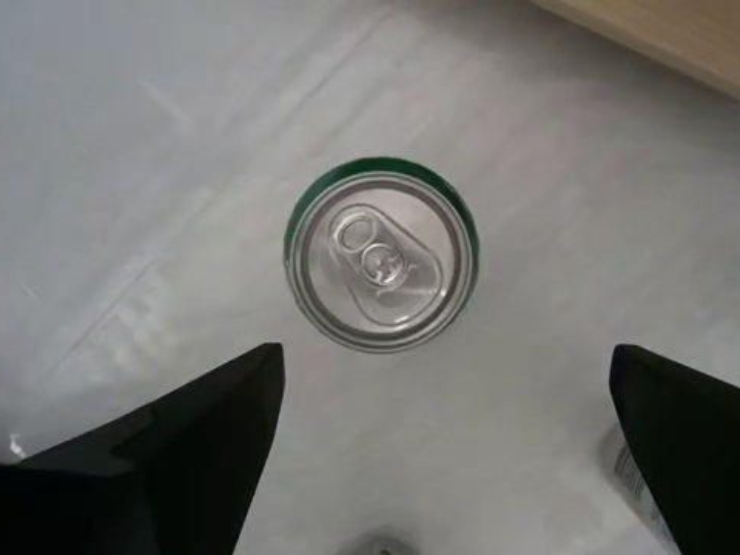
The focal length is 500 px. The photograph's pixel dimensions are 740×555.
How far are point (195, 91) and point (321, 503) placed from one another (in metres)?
0.23

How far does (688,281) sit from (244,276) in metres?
0.24

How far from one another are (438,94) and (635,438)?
206 millimetres

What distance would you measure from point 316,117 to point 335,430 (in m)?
0.17

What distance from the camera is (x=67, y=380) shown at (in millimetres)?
279

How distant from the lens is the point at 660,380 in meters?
0.08

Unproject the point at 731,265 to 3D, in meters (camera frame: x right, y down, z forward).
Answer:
(0.199, -0.006, 0.267)

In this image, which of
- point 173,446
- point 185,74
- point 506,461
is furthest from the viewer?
point 506,461

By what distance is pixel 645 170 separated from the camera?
0.854 feet

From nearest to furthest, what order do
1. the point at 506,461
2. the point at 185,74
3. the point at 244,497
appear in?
the point at 244,497 → the point at 185,74 → the point at 506,461

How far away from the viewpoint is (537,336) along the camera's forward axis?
0.27m

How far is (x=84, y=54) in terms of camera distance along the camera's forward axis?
25.4 cm

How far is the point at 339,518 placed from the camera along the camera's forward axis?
28.8 centimetres

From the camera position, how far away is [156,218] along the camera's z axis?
10.44 inches

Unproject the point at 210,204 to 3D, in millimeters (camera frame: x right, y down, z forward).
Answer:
(-84, -38, 264)

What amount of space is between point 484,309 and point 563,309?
0.143 feet

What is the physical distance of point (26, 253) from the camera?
269 mm

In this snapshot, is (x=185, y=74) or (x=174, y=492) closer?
(x=174, y=492)

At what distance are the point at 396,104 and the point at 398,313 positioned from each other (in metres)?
0.15

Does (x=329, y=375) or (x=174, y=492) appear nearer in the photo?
(x=174, y=492)

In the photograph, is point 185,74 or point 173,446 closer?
point 173,446

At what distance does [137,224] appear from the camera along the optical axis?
0.872 feet

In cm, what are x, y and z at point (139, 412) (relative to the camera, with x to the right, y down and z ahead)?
(-3.4, 2.0, 7.4)
